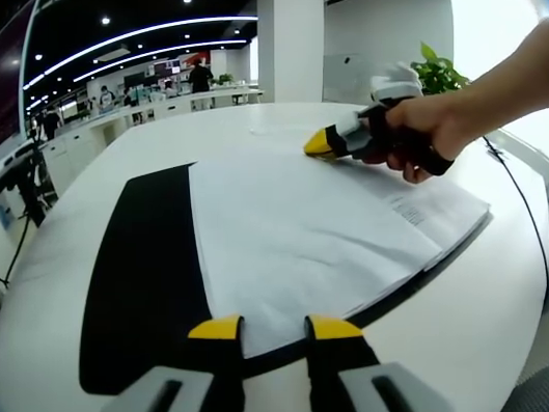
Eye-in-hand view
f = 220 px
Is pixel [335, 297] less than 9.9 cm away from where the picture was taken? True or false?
False.
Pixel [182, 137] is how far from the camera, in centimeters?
It's roughly 50.0 cm from the lens.
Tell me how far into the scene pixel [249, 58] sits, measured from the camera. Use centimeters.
It's about 561.8 cm away.
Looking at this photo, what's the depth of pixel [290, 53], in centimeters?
The depth is 230.0 cm.
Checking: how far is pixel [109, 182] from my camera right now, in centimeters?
About 30.7 cm from the camera.
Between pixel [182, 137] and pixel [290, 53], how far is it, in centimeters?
Best guess: 257.2 cm.
